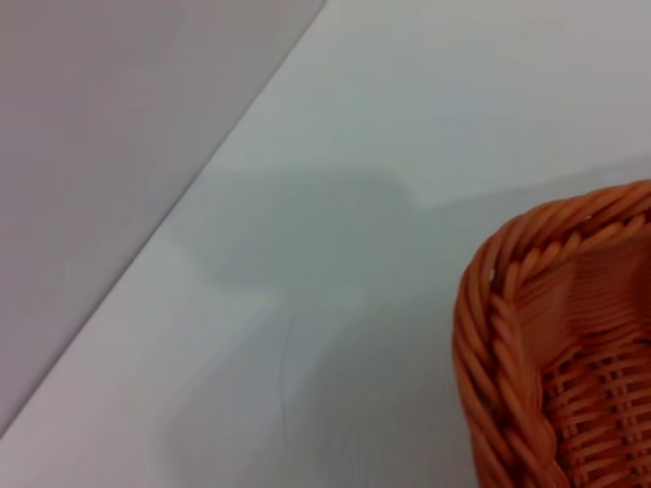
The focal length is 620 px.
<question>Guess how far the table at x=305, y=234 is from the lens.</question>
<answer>0.298 meters.</answer>
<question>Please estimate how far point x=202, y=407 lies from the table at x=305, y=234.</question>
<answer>0.095 meters.</answer>
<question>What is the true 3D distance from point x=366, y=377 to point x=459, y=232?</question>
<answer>0.078 meters.</answer>
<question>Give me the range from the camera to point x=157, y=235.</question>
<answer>0.315 meters.</answer>
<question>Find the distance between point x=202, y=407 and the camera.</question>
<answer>0.292 meters.</answer>
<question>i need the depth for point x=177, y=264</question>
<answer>0.310 meters.</answer>
